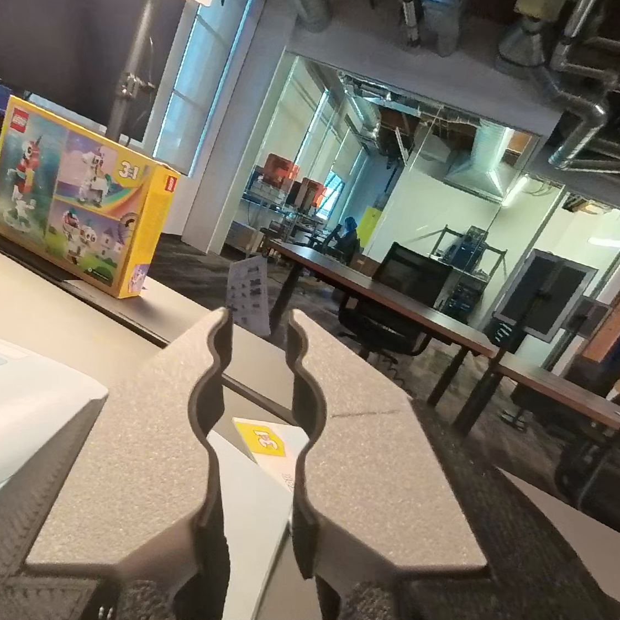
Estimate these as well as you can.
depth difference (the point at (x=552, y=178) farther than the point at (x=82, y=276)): 198.4 in
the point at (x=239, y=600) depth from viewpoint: 6.7 in
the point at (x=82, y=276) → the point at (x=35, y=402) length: 10.6 in
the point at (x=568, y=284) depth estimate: 72.2 in
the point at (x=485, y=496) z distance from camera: 2.9 in
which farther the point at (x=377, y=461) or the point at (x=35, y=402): the point at (x=35, y=402)
